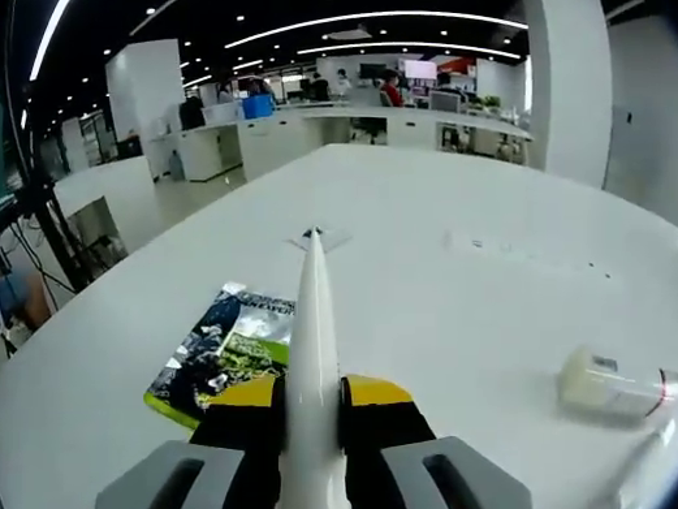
Query: What's the camera's distance to the flat white tube seen at x=311, y=380 in millimetres? A rough figure will do. Just the number.
Result: 96
Query: What's the camera's distance to point x=258, y=129 in millimetres? A rough figure will do. Just the number.
Result: 2488
Query: What's the camera's distance to the white table seen at x=453, y=302 in millimetres? A rough figure will do. Just the number.
Result: 251
